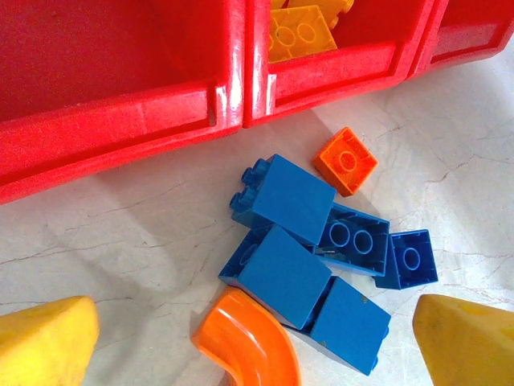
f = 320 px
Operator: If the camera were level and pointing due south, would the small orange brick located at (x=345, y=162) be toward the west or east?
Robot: West.
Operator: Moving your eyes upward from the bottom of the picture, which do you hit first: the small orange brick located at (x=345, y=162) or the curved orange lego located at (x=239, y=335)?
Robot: The curved orange lego.
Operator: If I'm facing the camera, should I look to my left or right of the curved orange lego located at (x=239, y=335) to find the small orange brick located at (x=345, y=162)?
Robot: Left.
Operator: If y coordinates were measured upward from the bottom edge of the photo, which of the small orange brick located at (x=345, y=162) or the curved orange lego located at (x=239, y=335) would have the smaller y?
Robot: The curved orange lego.
